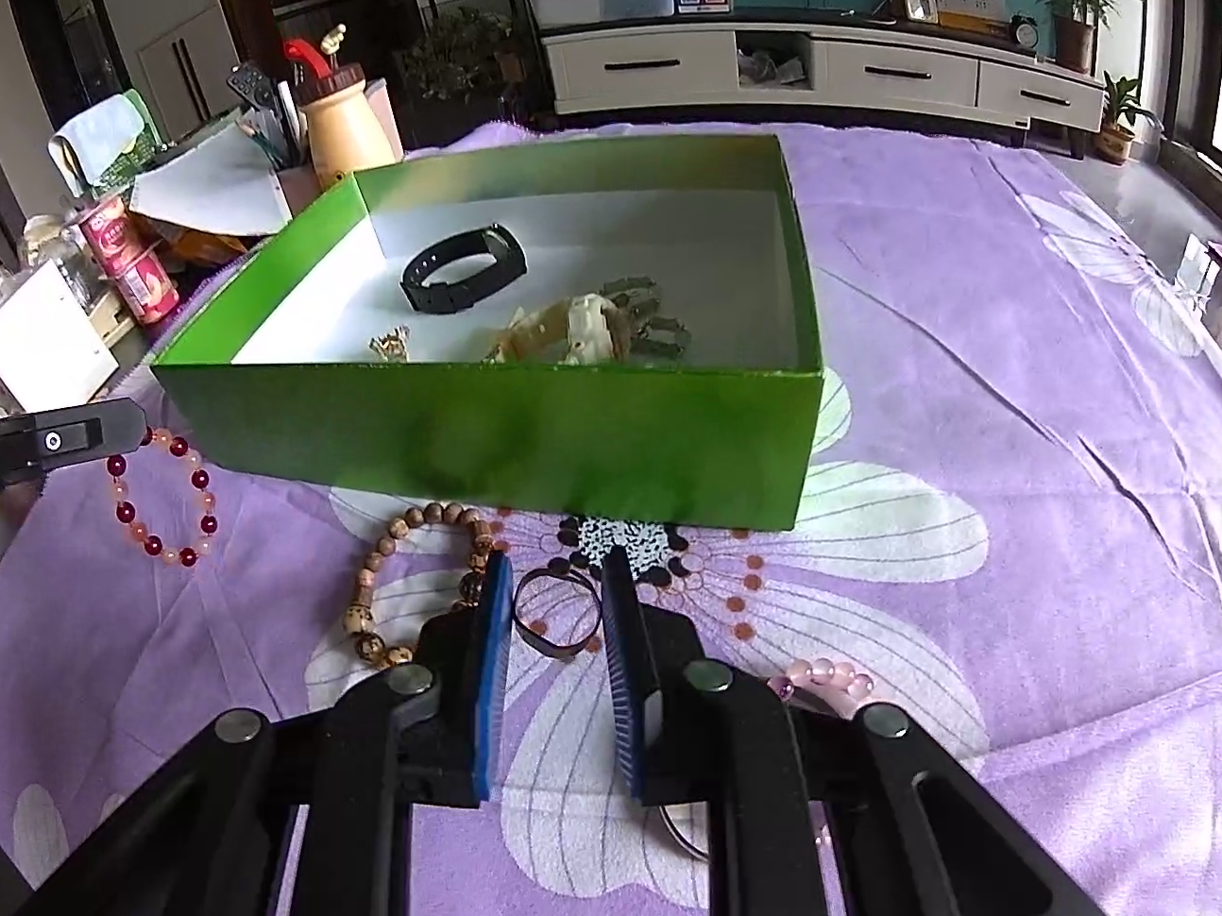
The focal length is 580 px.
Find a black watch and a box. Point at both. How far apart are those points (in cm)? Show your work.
Black watch: pixel (430, 297), depth: about 32.4 cm
Box: pixel (278, 382), depth: about 19.8 cm
Offset across the image: about 6.4 cm
Depth offset = 32.4 - 19.8 = 12.6 cm
Distance = sqrt(offset across the image^2 + depth offset^2) = sqrt(6.4^2 + 12.6^2) = 14.1 cm
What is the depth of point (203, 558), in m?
0.231
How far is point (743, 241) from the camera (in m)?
0.325
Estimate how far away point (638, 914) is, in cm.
11.5
